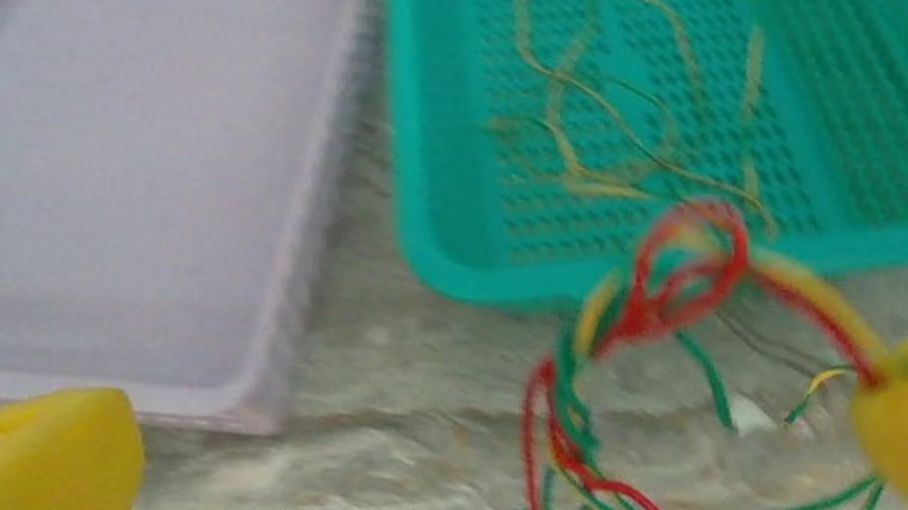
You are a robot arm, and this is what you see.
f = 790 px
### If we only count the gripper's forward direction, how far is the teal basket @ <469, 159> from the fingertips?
30.8 centimetres

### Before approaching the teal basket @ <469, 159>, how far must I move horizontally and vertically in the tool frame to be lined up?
3.1 centimetres to the left; 12.0 centimetres down

